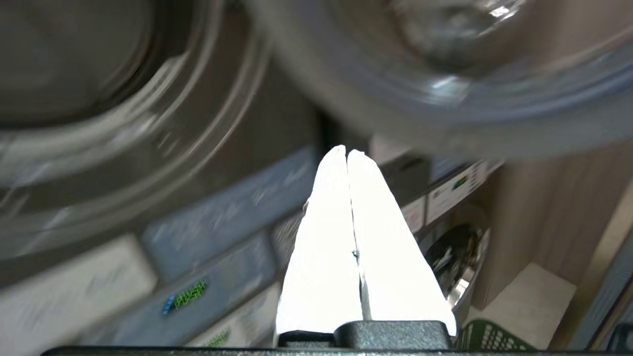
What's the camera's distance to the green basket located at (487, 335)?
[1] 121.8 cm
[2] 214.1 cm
1
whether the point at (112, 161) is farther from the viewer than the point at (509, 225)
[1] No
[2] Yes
1
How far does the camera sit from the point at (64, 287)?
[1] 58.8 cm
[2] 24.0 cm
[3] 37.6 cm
3
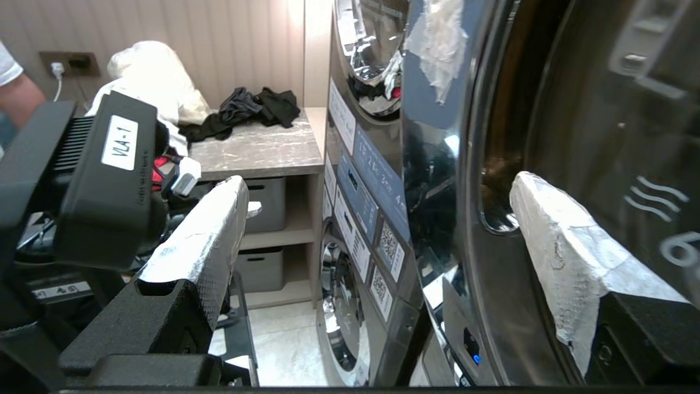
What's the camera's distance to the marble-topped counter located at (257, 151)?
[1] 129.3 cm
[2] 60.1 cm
1
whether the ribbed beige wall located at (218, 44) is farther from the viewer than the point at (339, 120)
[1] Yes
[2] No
1
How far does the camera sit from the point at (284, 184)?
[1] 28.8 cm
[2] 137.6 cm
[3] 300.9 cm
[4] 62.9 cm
2
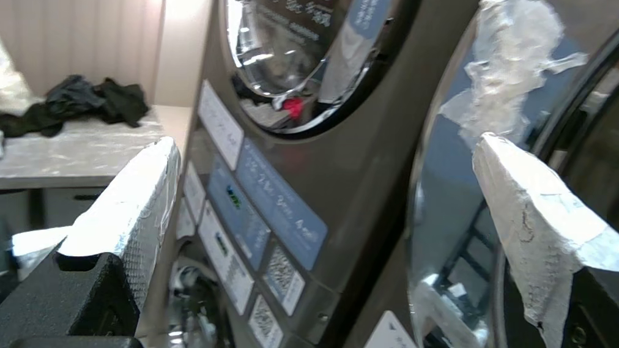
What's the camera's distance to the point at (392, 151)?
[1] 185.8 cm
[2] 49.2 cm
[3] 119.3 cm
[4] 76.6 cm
2
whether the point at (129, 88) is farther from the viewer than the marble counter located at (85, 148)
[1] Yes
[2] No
1
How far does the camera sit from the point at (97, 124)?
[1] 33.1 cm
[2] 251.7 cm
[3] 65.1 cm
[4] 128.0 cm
4
